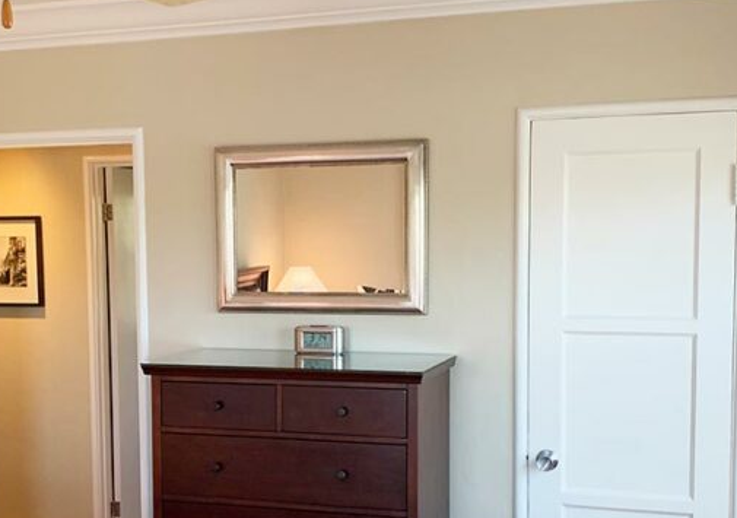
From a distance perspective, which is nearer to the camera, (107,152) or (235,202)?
(235,202)

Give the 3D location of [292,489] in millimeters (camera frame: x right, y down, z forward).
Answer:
(-238, 723, 3456)

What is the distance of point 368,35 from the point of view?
12.6 feet

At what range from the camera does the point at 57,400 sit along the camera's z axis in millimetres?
5351

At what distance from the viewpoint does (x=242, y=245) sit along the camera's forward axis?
3981 mm

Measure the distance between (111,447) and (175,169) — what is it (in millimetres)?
1849

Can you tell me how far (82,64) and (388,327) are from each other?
4.94ft

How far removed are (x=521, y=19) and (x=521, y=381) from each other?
1181 millimetres

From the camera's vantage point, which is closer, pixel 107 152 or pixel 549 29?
pixel 549 29

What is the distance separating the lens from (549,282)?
3708 mm

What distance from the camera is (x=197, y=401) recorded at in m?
3.53

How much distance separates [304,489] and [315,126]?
1267 millimetres

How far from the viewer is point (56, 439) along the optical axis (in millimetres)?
5365

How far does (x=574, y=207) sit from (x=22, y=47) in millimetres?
2118

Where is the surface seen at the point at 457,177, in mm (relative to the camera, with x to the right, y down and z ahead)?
(293, -270, 3787)

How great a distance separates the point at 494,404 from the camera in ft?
12.4

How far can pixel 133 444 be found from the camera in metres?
5.34

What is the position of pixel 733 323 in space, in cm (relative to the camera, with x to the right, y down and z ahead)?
(113, 20, 357)

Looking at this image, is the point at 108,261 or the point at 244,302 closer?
the point at 244,302

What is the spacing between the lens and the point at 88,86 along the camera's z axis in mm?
4128

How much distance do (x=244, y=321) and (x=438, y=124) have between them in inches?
38.4
